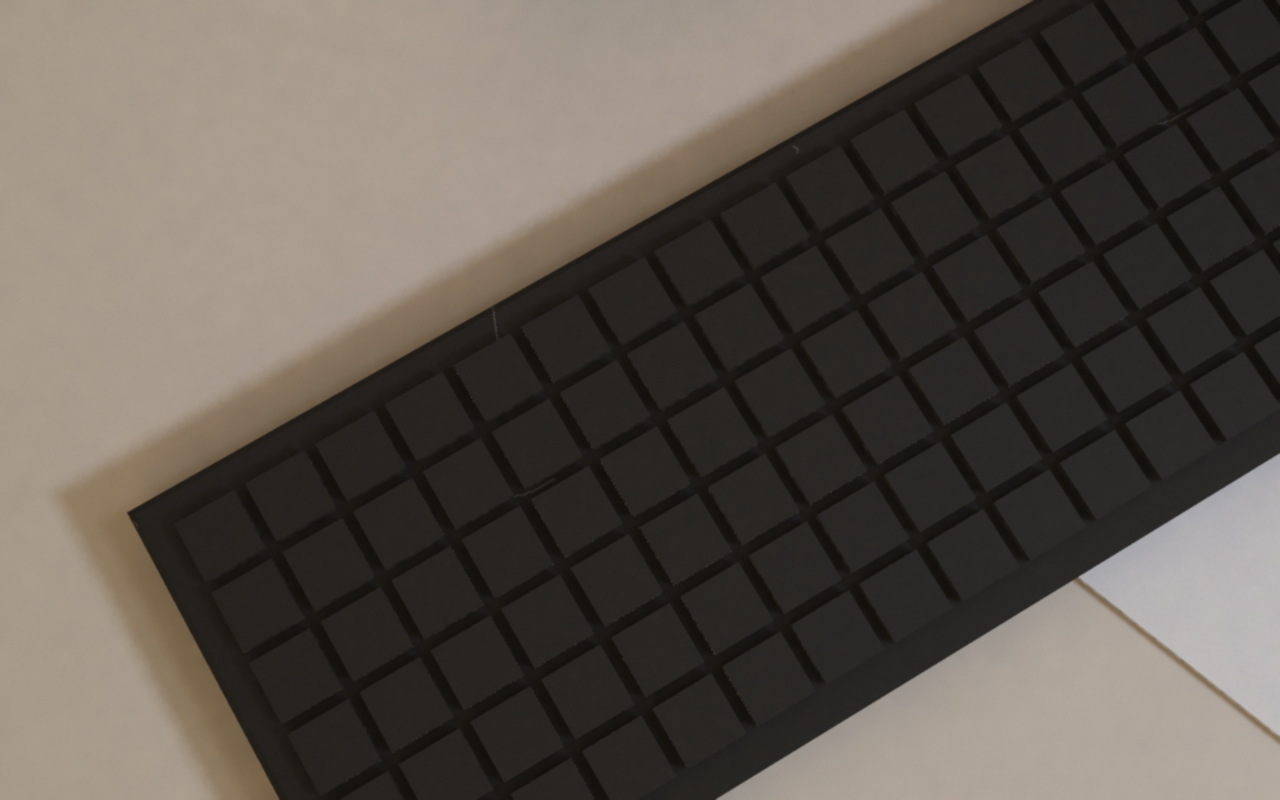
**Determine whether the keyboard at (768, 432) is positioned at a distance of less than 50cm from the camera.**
Yes

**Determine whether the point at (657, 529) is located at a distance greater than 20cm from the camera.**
Yes

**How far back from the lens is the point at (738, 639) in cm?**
37cm

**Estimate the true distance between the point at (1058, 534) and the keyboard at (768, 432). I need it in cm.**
7cm

